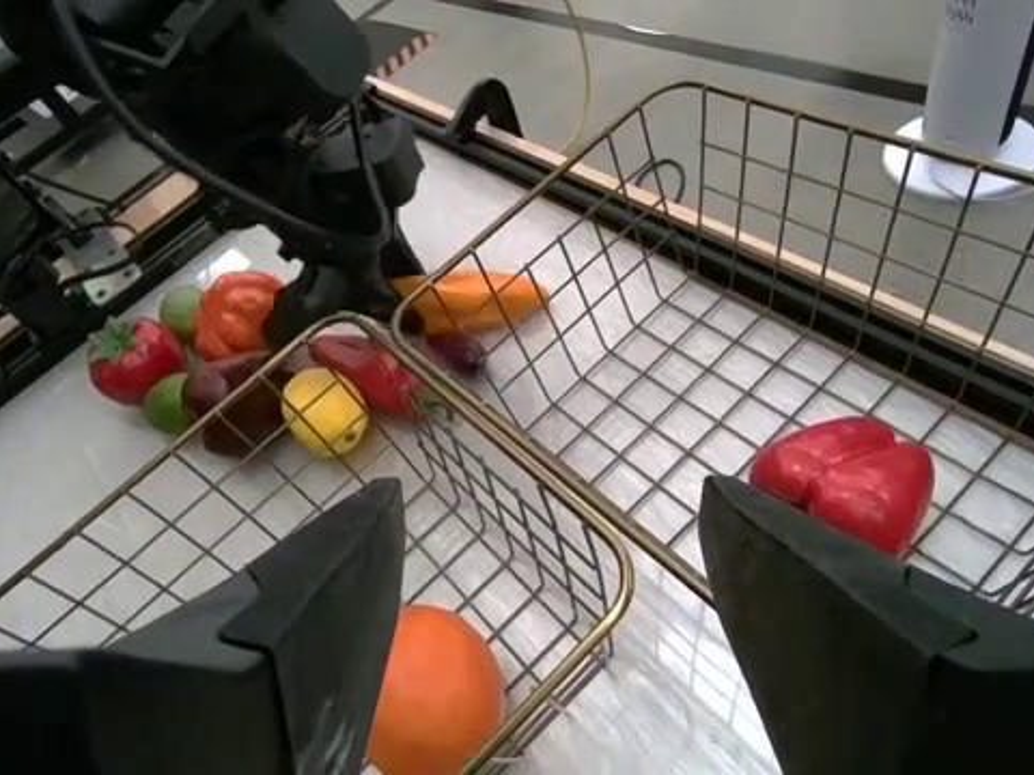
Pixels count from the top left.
If one arm comes in from the left edge of the photo and another from the right, which arm is farther from the red tomato at [132, 351], left or right?
Answer:
Right
Viewing this image upside down (turned, not mirrored), which side of the red tomato at [132, 351] is the carrot on, left or right?
Answer:
Left
